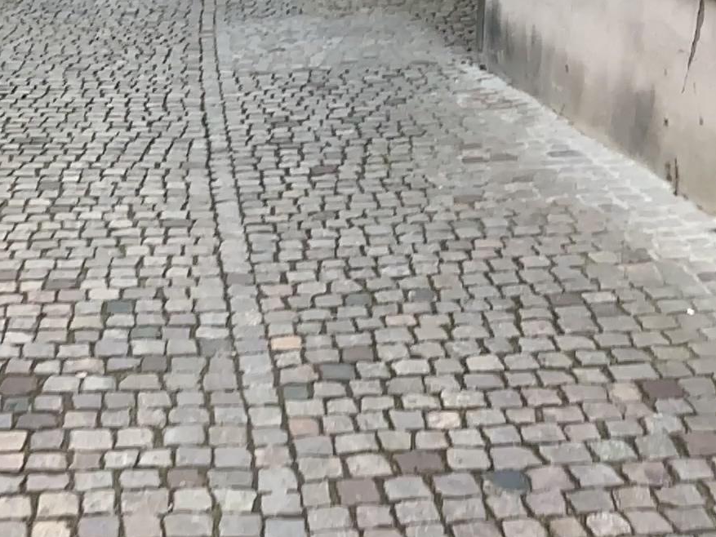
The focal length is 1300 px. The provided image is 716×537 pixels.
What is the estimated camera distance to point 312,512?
9.20ft

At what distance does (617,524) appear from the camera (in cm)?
275

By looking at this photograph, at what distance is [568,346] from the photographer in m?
3.57

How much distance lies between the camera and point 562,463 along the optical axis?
9.80 ft

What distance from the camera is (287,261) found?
420 centimetres

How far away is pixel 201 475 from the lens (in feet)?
9.65

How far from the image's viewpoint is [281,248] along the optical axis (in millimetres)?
4300

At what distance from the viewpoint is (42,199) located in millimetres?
4775

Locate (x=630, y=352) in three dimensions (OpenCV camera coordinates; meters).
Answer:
(0.71, 0.22, 3.53)

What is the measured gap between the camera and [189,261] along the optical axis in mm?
4197
